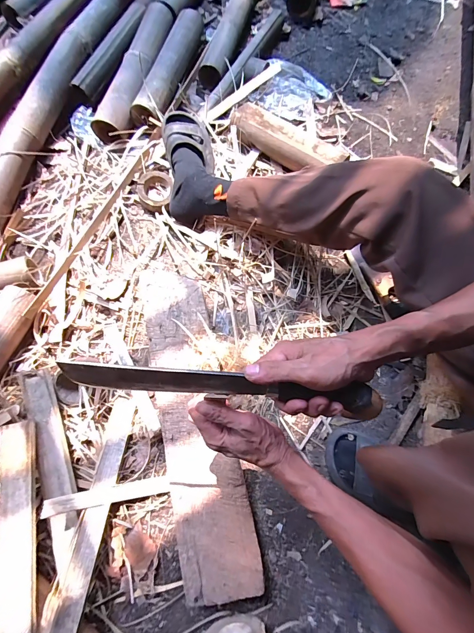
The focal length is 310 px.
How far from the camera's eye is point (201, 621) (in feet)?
1.60

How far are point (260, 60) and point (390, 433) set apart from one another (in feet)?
3.03

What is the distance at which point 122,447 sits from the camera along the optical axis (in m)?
0.55

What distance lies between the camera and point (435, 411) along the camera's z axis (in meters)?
0.54

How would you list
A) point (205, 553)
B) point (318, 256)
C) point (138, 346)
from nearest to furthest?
point (205, 553) < point (138, 346) < point (318, 256)

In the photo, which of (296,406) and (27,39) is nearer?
(296,406)

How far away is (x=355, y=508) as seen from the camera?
1.071ft

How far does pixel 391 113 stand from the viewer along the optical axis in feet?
2.57

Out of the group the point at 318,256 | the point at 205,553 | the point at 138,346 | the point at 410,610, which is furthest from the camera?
the point at 318,256

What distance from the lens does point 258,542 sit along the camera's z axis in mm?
509

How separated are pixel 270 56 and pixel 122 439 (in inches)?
39.09

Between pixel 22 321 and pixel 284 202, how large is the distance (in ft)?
1.76

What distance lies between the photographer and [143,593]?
499 millimetres

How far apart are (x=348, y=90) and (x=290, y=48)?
0.744ft

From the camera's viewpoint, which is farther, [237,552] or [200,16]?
[200,16]

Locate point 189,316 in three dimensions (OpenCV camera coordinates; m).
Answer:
(-0.089, -0.001, 0.580)

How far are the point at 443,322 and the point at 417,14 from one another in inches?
46.52

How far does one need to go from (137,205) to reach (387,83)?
2.537ft

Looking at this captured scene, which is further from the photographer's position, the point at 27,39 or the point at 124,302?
the point at 27,39

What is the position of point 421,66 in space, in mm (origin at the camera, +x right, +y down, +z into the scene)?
(525, -710, 839)

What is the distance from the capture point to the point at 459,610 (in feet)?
0.85

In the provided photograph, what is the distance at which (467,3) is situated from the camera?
2.983 ft

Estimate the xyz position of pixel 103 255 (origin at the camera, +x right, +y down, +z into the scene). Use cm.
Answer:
(-30.1, -14.0, 68.8)
